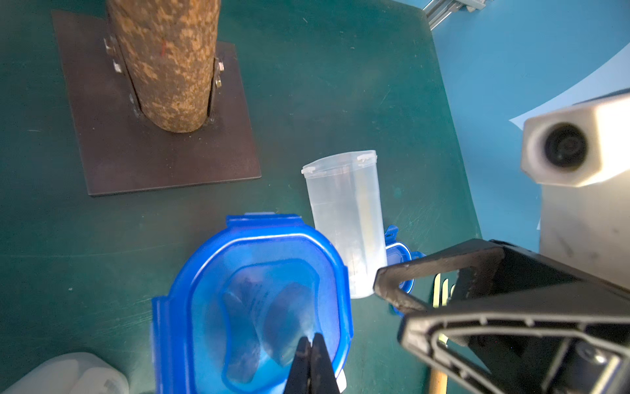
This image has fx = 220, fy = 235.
Q1. I want to know how far pixel (71, 368) is from the camera. (in inches) Just the number.
A1. 6.2

Q2. I wonder if pixel (390, 378) is further away from the camera than pixel (301, 362).
A2. Yep.

Q3. Where along the depth axis is pixel (458, 289), counting from the camera? (in inches) Just the number.
A3. 5.9

Q4. Pixel (437, 122) — depth? (in inches) Just the number.
A4. 16.9

Q5. Quick one: pixel (379, 348) or pixel (61, 109), which is farther out from the camera?
A5. pixel (379, 348)

